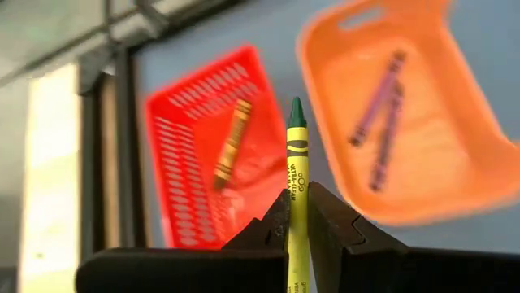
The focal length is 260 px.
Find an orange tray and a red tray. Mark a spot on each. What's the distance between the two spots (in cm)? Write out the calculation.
Orange tray: pixel (406, 114), depth ≈ 21.8 cm
Red tray: pixel (203, 163), depth ≈ 27.3 cm
Gap in the image plane ≈ 18.6 cm
Depth gap = 27.3 − 21.8 = 5.5 cm
Total distance = √(gap in the image plane² + depth gap²) = √(18.6² + 5.5²) = 19.4 cm
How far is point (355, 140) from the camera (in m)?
0.226
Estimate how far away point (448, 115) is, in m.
0.205
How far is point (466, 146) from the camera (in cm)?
19.2
